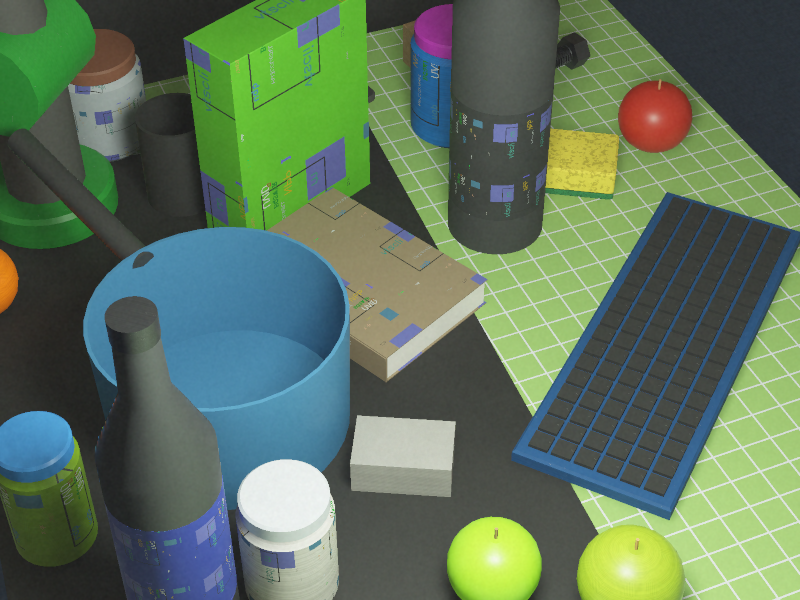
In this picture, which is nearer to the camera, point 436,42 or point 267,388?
point 267,388

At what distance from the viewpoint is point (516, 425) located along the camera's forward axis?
1.15 m

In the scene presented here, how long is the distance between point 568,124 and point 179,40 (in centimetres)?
51.2

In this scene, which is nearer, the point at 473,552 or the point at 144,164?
the point at 473,552

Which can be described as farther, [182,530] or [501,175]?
[501,175]

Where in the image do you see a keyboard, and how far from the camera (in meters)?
(660, 355), 1.183 meters

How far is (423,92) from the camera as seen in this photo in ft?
4.52

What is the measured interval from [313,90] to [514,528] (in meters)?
0.45

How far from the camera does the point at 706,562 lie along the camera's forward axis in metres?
1.05

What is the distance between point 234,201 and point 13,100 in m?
0.20

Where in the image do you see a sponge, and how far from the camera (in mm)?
(582,164), 1347 mm

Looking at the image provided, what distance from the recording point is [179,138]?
1281 mm

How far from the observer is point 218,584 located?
0.95m

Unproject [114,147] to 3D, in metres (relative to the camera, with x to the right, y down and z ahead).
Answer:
(-0.276, -0.147, 1.386)

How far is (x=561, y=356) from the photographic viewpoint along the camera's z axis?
1.21 meters

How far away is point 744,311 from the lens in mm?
1220

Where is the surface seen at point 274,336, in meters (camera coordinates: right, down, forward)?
(-0.107, 0.031, 1.220)

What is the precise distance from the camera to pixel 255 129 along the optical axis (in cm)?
121.1

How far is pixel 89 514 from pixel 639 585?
397mm
